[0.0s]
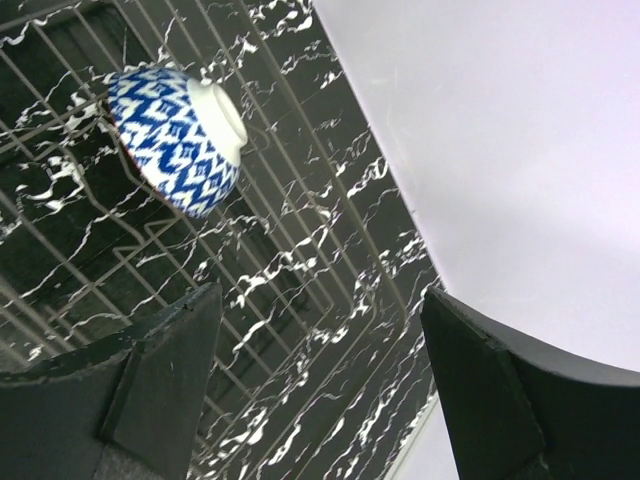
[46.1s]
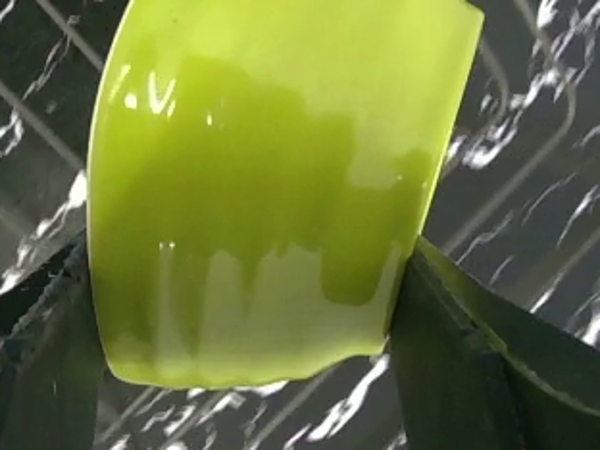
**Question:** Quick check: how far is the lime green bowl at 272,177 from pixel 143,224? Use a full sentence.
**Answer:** distance from the lime green bowl at 272,177 to pixel 143,224 is roughly 0.8 inches

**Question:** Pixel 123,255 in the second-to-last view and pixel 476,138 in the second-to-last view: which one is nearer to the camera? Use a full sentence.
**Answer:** Depth-wise, of pixel 123,255 in the second-to-last view and pixel 476,138 in the second-to-last view, the nearer is pixel 123,255 in the second-to-last view.

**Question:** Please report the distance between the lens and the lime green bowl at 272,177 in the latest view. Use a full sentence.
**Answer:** The range from the camera to the lime green bowl at 272,177 in the latest view is 4.4 inches.

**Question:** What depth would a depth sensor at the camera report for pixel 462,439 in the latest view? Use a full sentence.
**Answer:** The estimated depth of pixel 462,439 in the latest view from the camera is 3.8 inches.

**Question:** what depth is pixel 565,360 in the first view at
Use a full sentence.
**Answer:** Measured from the camera, pixel 565,360 in the first view is 3.1 inches away.

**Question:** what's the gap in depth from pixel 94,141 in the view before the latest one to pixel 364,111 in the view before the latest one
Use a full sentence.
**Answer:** The camera's distance to pixel 364,111 in the view before the latest one is greater than its distance to pixel 94,141 in the view before the latest one by 7.4 inches.

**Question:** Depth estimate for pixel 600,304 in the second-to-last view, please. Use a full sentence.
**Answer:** Pixel 600,304 in the second-to-last view has a depth from the camera of 18.5 inches.

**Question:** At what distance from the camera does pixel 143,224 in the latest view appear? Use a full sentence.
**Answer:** The range from the camera to pixel 143,224 in the latest view is 4.5 inches.

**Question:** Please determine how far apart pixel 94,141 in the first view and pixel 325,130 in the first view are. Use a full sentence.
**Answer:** The distance from pixel 94,141 in the first view to pixel 325,130 in the first view is 9.7 inches.

